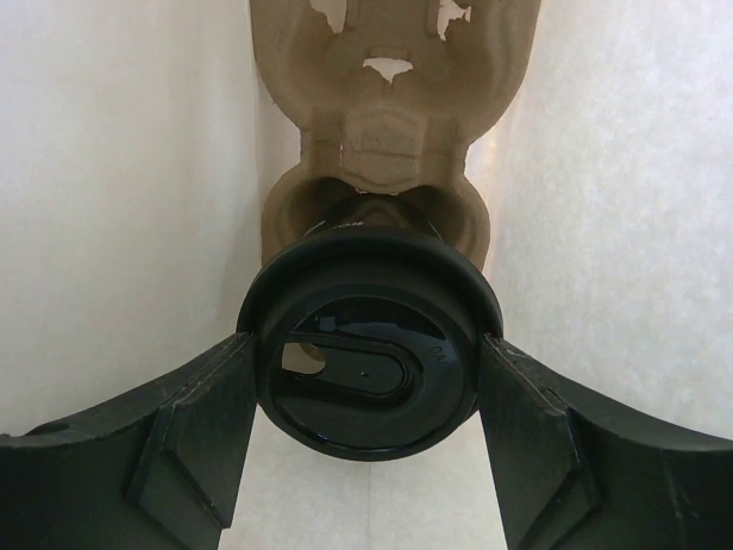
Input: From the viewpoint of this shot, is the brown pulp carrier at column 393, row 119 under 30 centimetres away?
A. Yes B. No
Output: A
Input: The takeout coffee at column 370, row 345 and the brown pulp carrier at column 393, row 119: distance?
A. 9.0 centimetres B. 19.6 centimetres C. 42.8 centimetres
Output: A
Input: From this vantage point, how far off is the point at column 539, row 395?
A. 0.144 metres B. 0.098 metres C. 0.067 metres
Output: B
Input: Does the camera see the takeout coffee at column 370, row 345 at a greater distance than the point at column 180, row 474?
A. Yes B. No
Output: A
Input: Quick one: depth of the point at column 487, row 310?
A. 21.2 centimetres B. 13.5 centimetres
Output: B
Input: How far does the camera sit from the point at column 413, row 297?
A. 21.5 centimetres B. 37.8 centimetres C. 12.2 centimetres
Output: C
